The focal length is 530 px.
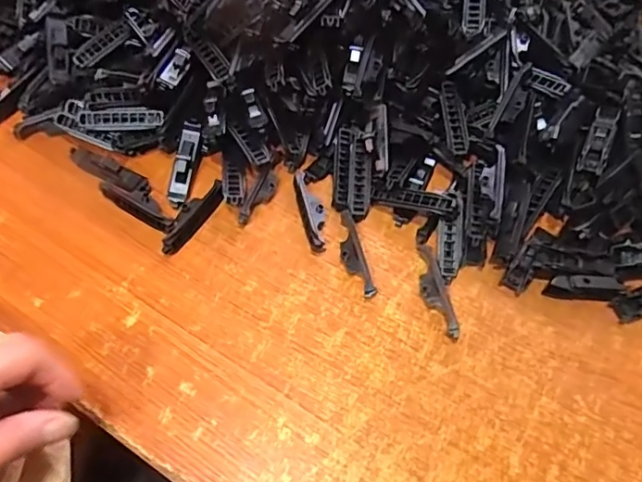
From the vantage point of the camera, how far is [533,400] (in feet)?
1.316

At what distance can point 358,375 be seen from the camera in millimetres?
407

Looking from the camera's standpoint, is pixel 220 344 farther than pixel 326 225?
No

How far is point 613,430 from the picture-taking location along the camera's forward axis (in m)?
0.392

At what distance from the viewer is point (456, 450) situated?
383 millimetres

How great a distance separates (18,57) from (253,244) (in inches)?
12.10

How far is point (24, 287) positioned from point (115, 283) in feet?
0.242

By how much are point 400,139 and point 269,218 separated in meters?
0.138

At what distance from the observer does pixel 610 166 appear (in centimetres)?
45.1

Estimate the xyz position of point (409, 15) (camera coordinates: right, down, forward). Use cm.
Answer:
(8.2, -21.0, 48.9)

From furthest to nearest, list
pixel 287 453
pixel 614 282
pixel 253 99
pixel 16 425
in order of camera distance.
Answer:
pixel 253 99
pixel 614 282
pixel 287 453
pixel 16 425

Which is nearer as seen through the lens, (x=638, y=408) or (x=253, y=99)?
(x=638, y=408)

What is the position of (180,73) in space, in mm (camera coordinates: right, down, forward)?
(-129, -153, 481)

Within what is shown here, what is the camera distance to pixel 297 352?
1.356ft

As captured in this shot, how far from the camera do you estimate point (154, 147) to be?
19.38 inches

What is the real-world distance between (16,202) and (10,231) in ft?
0.101

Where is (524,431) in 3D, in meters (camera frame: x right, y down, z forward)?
(0.151, 0.141, 0.390)

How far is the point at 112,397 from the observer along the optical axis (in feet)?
1.276

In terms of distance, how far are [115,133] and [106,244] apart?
10.6 centimetres

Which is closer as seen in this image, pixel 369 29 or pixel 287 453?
pixel 287 453

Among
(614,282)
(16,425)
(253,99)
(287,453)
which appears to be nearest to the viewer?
(16,425)

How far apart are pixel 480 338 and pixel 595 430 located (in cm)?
10.4

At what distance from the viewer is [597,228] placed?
0.445 m
